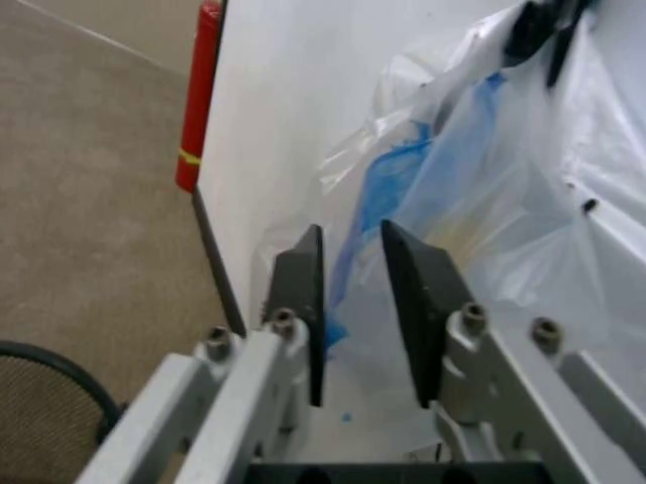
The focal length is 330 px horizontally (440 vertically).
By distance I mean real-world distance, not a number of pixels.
Kindly provide the distance between the spot at (274, 168) and the spot at (21, 162). Answer: The straight-line distance between the spot at (274, 168) and the spot at (21, 162) is 0.724 m.
Straight-line distance, the spot at (568, 313) to the spot at (121, 365)? Answer: Going straight from the spot at (568, 313) to the spot at (121, 365) covers 0.644 m.
what is distance of the spot at (408, 31) to the camera Answer: The camera is separated from the spot at (408, 31) by 0.361 m.
